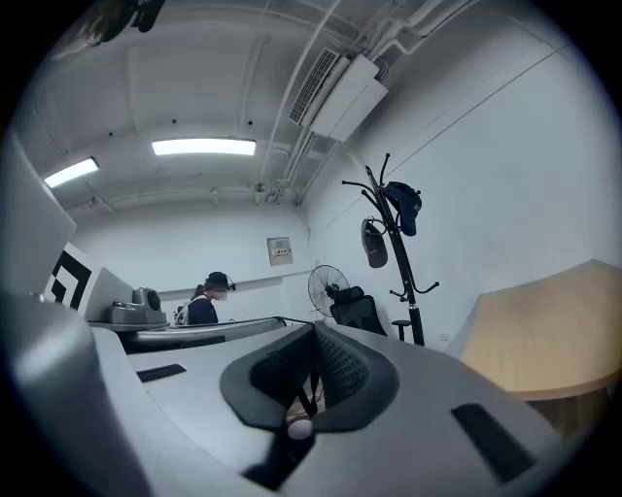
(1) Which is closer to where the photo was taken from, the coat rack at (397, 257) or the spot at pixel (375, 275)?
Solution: The coat rack at (397, 257).
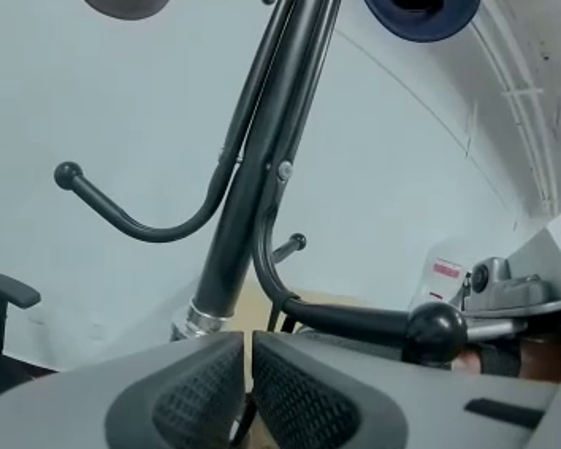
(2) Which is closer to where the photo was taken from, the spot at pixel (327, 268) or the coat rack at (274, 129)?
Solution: The coat rack at (274, 129).
